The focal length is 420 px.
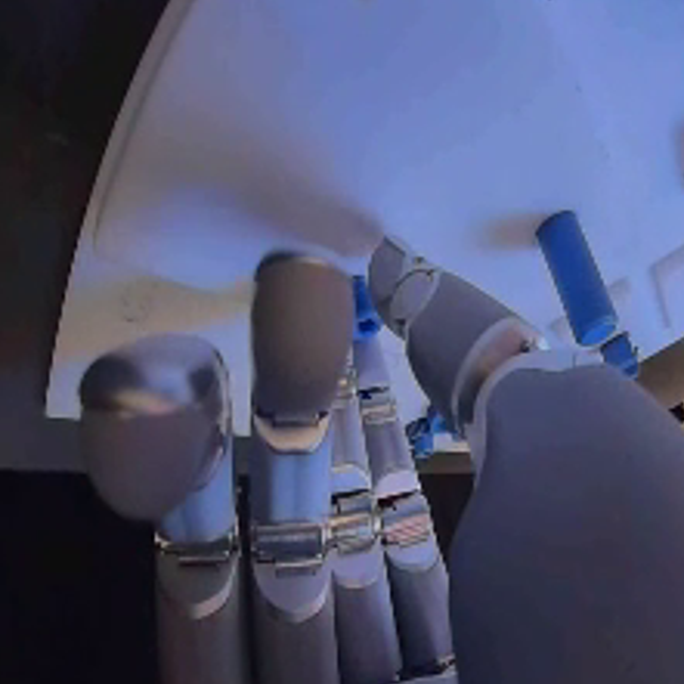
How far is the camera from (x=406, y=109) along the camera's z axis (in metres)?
0.106

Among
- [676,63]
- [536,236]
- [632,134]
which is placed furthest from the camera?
[536,236]

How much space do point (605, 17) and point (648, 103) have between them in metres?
0.038

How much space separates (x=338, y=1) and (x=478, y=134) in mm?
53

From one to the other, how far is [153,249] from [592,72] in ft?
0.440

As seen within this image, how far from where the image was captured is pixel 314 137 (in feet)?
0.357

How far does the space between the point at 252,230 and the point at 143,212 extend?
0.106 ft

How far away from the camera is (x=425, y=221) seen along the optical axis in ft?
0.462

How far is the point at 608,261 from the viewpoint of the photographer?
6.85 inches

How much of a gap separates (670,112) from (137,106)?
0.516ft

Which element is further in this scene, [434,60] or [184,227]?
[184,227]

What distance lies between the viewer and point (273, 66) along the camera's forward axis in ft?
0.302

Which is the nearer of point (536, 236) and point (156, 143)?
point (156, 143)

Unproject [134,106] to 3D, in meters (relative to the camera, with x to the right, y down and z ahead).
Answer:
(-0.050, -0.044, 0.091)

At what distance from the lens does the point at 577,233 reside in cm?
12.9

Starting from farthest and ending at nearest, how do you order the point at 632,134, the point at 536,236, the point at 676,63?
the point at 536,236, the point at 632,134, the point at 676,63

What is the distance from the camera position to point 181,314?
15.0 cm

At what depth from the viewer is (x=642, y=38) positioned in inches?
3.43

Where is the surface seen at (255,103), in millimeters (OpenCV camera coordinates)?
(-23, -46, 98)

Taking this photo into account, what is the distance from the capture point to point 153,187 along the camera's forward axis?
0.357ft

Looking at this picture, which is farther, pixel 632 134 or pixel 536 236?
pixel 536 236

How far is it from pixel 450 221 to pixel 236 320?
0.275ft

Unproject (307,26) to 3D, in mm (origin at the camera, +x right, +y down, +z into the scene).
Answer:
(-11, -56, 86)
